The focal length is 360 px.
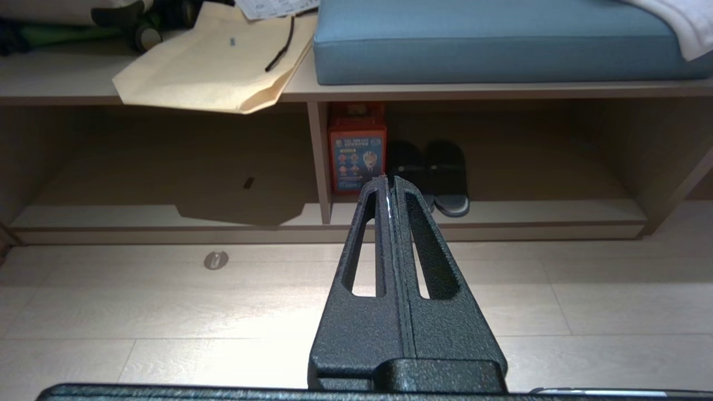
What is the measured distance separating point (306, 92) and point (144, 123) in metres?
0.82

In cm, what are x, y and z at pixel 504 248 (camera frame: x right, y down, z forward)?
(37.4, 11.3, 91.9)

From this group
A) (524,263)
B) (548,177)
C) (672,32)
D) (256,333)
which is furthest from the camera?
(548,177)

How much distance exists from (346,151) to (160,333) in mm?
576

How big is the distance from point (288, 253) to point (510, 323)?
0.54 meters

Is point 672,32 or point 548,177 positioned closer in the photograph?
point 672,32

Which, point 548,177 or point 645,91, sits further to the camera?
point 548,177

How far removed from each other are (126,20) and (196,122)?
0.51 metres

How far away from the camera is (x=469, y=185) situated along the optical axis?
97.6cm

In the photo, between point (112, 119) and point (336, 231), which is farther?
point (112, 119)

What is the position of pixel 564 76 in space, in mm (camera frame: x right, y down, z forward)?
(368, -227, 642)

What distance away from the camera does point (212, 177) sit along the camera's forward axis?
1.01m

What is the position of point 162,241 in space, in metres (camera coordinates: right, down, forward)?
(-0.502, 0.097, 0.927)

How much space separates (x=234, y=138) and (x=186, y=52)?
403mm

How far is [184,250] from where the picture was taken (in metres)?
0.93

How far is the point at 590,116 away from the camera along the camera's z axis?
1089 mm

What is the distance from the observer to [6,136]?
892 mm

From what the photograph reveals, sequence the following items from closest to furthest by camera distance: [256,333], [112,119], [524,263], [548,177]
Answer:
1. [256,333]
2. [524,263]
3. [548,177]
4. [112,119]

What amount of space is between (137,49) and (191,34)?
125 millimetres

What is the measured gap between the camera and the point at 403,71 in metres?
0.63

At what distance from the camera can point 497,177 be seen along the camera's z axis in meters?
0.99

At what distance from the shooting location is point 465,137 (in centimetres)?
111.4

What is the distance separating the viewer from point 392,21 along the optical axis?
61.7 cm
